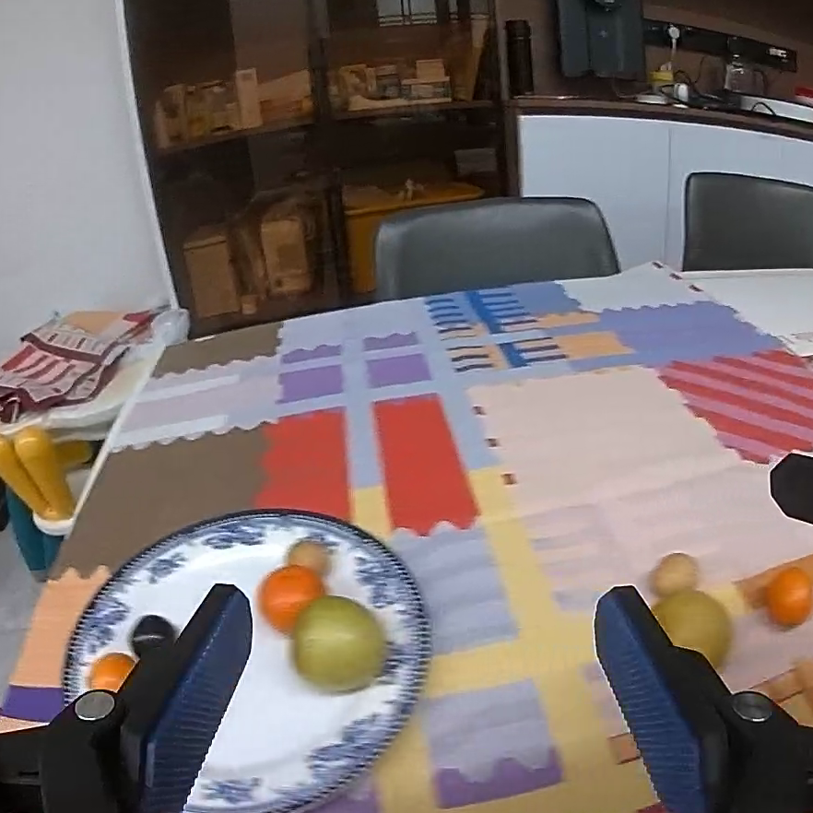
Query: Is the green fruit at (339, 645) less wide than 3 centimetres? Answer yes or no.
Result: No.
Query: where is the orange at (283, 595) relative to the blue-and-white plate at (288, 745) in camera left/right, up/down, forward/back terms? No need to be exact.
Result: Left 1 centimetre, up 7 centimetres, forward 4 centimetres.
Query: Measured from the camera's view, what's the offset of the orange at (283, 595) from the green fruit at (339, 645) in left/right, up/down and forward/back? No need to be exact.
Result: Left 4 centimetres, up 1 centimetre, forward 4 centimetres.
